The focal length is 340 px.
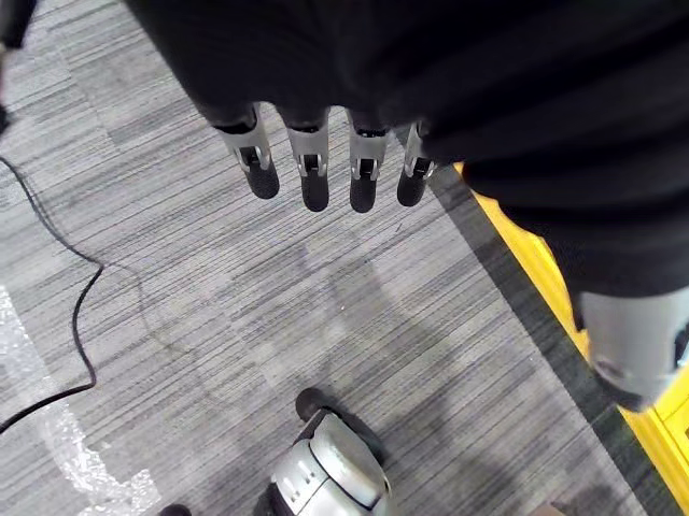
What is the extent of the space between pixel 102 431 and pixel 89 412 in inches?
1.46

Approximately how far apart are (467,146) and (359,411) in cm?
57.3

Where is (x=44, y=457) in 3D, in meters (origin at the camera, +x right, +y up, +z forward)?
(-0.476, -0.281, 0.514)

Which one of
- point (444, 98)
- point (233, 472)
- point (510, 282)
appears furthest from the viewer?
point (510, 282)

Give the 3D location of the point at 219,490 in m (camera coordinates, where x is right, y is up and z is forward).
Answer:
(-0.212, -0.344, 0.540)

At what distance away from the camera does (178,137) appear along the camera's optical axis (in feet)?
2.040

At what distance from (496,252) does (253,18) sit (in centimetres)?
67.1

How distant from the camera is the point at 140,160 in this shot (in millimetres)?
606

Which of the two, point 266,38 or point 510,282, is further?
point 510,282

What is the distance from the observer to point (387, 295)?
24.35 inches

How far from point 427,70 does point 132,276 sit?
643mm

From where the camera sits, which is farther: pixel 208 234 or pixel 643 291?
pixel 208 234

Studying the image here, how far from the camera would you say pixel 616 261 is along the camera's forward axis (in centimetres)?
7.1

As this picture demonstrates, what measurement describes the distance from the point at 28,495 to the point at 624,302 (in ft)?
2.547

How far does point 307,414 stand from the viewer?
0.568 m

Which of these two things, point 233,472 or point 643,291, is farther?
point 233,472

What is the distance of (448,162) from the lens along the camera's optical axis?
3.14 inches

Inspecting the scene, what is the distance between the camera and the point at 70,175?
0.586m

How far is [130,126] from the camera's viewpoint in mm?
614

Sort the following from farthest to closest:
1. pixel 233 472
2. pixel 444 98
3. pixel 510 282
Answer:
pixel 510 282 > pixel 233 472 > pixel 444 98

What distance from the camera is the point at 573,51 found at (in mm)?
47

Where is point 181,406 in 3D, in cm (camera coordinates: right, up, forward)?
(-27.9, -21.4, 55.1)

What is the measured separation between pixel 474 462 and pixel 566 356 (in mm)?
266
